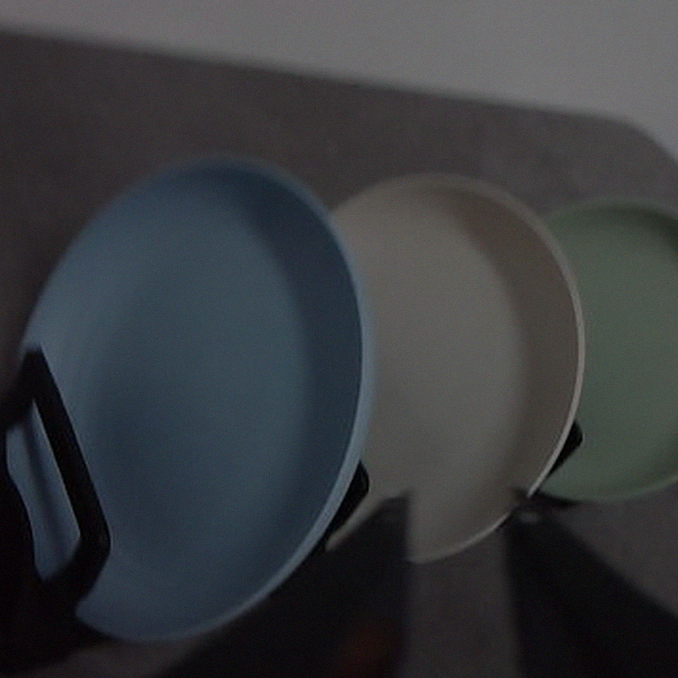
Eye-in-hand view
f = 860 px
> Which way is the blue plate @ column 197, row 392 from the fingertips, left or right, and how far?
Left: 11.7 centimeters
